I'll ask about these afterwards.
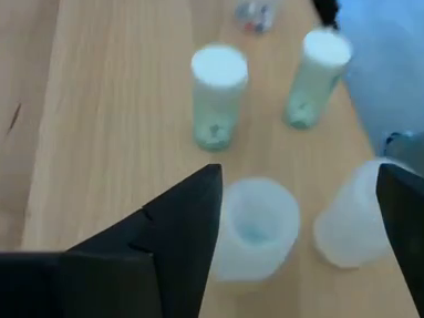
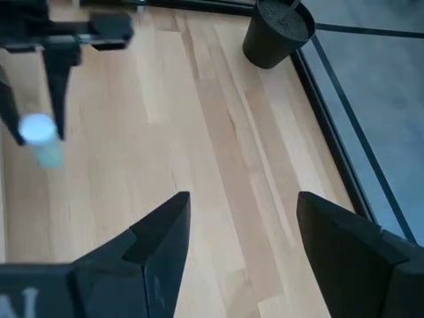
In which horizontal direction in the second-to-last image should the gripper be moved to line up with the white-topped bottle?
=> right
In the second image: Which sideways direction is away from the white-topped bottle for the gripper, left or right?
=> right
